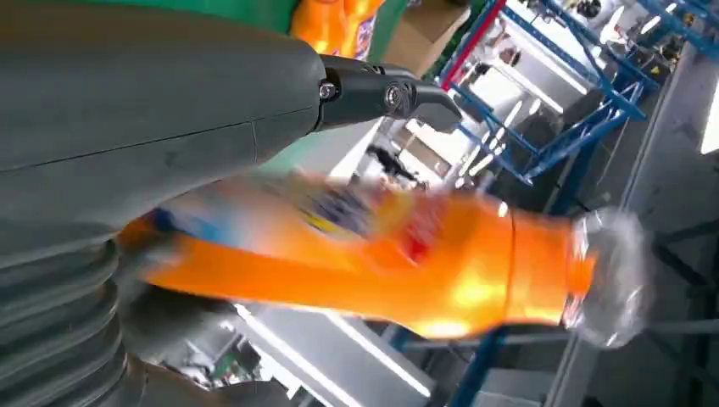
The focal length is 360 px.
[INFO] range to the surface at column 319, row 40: 48 centimeters
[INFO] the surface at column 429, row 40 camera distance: 91 centimeters
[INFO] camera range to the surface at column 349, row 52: 58 centimeters
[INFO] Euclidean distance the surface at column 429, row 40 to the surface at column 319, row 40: 52 centimeters
